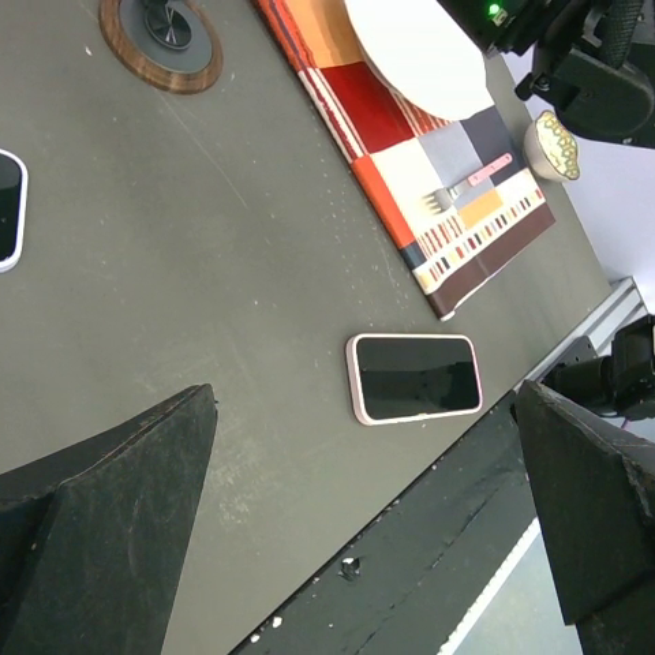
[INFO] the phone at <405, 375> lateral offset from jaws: 3.7 cm right
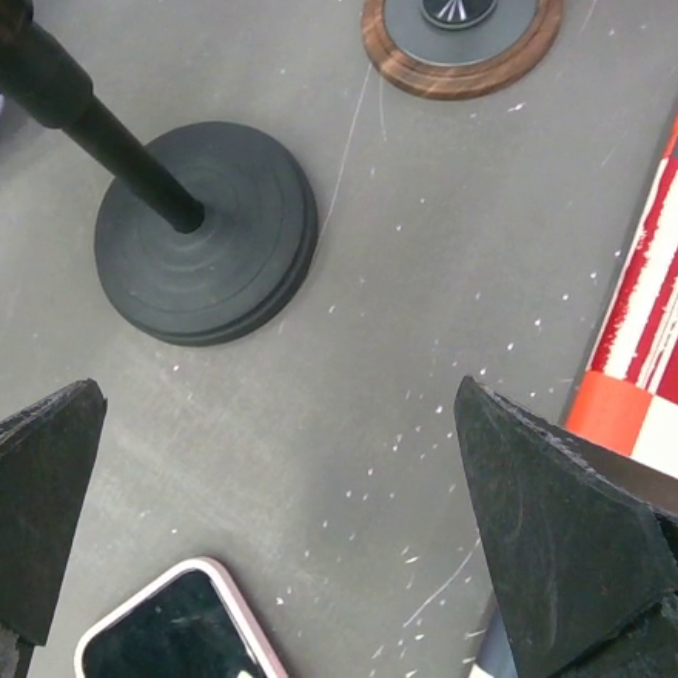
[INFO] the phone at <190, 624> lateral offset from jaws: 3.8 cm left
